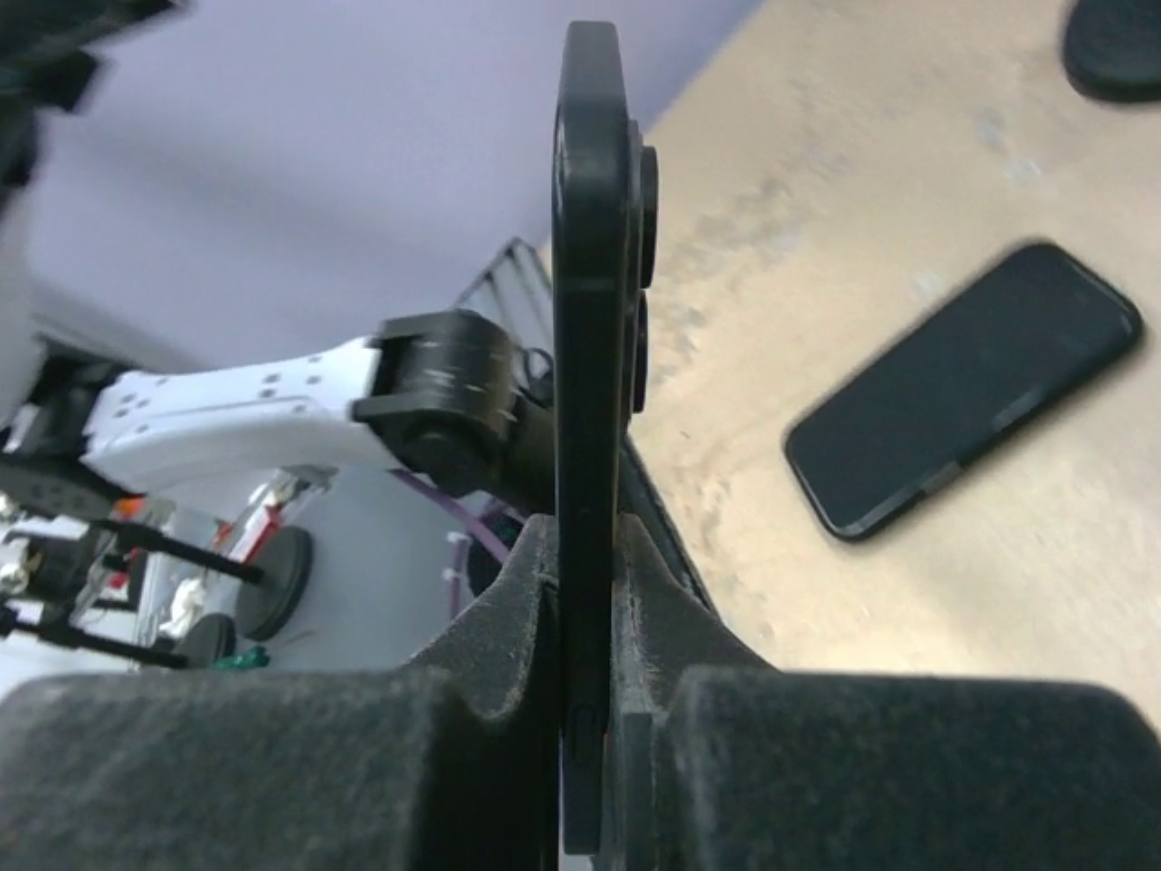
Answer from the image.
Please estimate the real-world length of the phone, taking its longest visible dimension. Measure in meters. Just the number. 0.150
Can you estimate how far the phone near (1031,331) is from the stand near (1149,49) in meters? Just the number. 0.138
